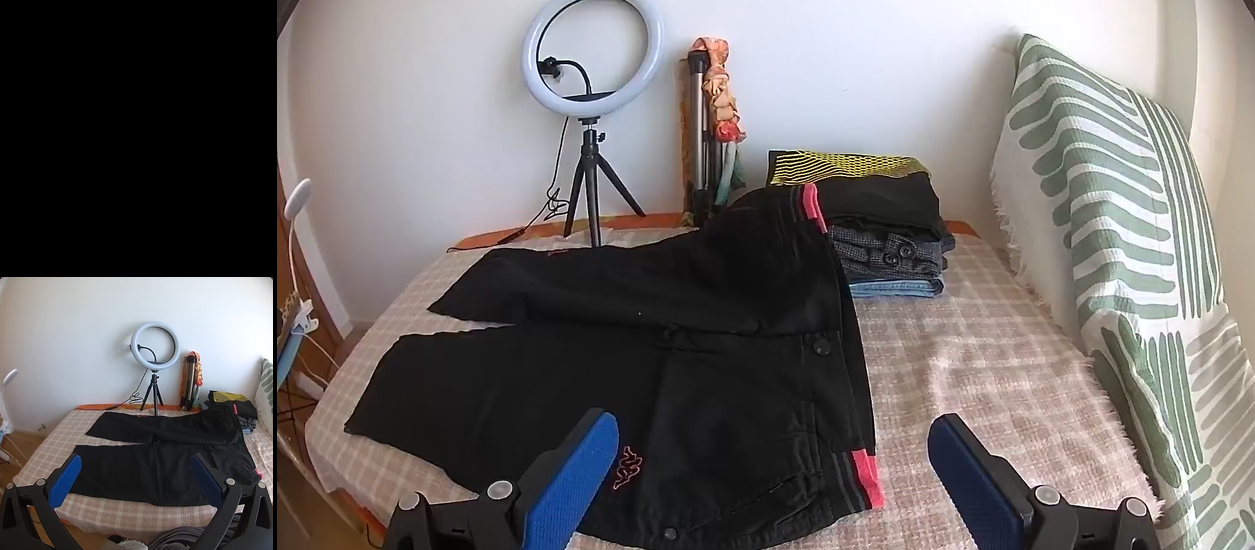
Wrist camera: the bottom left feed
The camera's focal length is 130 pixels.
Pick the farther one: the black pants at (x=159, y=455) or point (x=109, y=353). Point (x=109, y=353)
Which is more close to camera, point (x=227, y=354) or point (x=122, y=453)? Point (x=122, y=453)
How much farther into the scene does point (x=51, y=378) lie than point (x=180, y=518)? A rough figure will do. Approximately 20 in
How far off is the black pants at (x=159, y=455) from point (x=122, y=453)? A rough figure will do. Approximately 5 in
Find the distance between point (x=180, y=518) and point (x=51, y=378). A rough figure will do. Approximately 39 in
whether point (x=139, y=468) is farther from the viewer than point (x=168, y=424)
Write 1 for yes and 0 for no. 0
